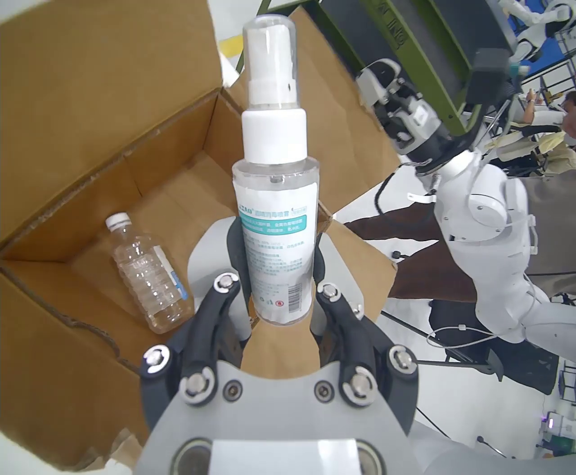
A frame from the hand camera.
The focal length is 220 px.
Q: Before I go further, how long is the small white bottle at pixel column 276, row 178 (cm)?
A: 14.5
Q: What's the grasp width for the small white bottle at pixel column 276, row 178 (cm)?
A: 3.8
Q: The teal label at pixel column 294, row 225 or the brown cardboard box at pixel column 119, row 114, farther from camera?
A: brown cardboard box
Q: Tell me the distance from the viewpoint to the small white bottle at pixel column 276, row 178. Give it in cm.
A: 8.8
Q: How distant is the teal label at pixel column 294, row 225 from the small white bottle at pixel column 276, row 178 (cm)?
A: 2.3
